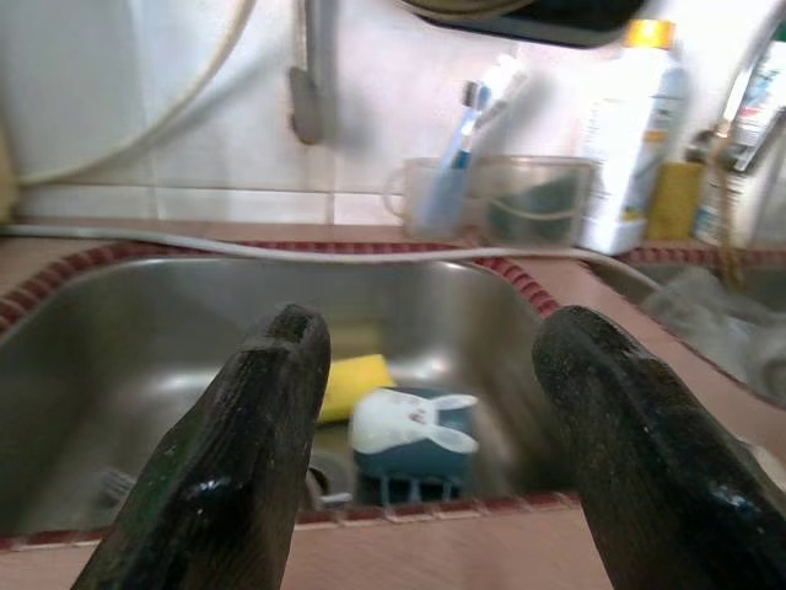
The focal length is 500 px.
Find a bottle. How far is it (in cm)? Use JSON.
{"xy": [636, 107], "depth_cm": 46.9}
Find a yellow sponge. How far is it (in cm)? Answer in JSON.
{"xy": [353, 377], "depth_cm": 49.8}
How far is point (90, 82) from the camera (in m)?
0.463
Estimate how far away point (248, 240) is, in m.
0.487
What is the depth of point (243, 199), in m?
0.530
